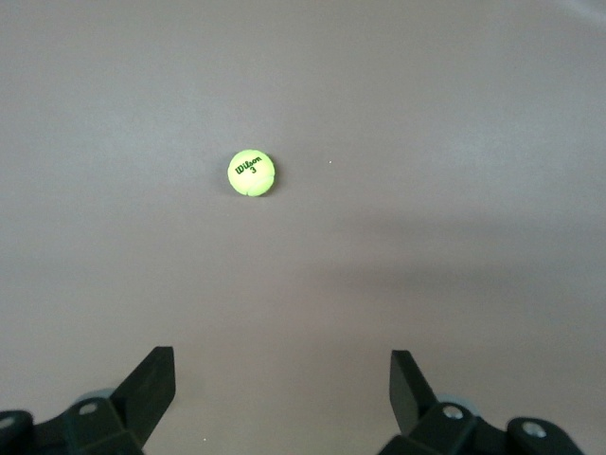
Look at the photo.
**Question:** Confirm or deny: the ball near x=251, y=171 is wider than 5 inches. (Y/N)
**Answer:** N.

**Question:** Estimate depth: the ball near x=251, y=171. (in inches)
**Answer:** 20.8

